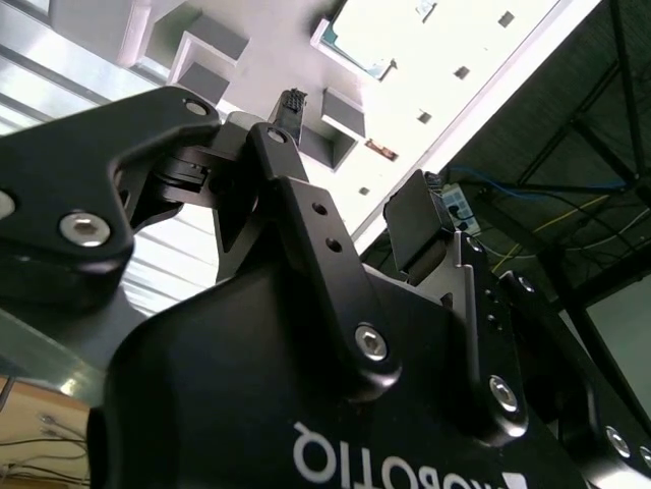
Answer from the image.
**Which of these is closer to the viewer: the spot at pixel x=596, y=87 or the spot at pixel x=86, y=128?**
That would be the spot at pixel x=86, y=128.

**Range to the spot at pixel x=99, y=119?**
Looks like 3.3 in.

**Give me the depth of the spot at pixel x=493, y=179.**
About 49.3 in.

